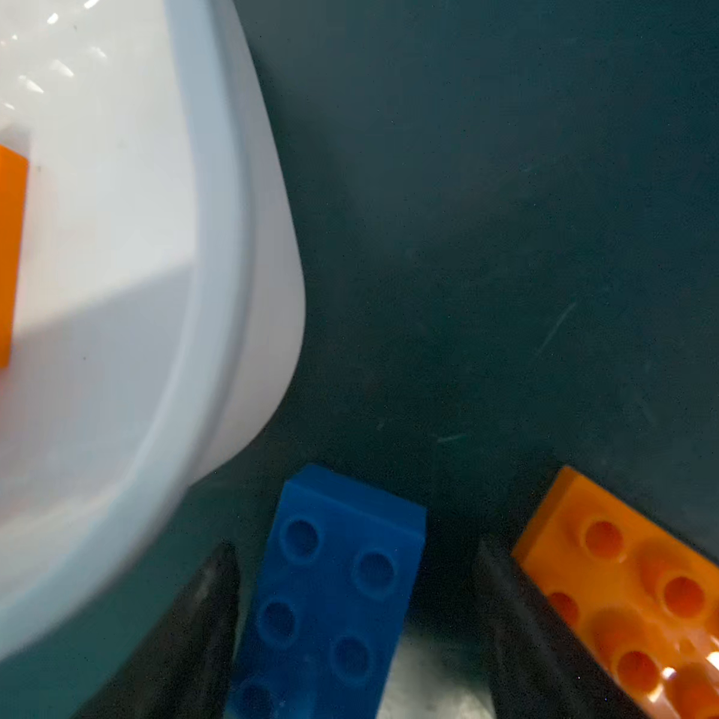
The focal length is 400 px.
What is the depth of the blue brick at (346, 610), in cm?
8.2
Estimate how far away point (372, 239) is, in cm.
11.1
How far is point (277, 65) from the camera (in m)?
0.12
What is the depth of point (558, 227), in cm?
10.2
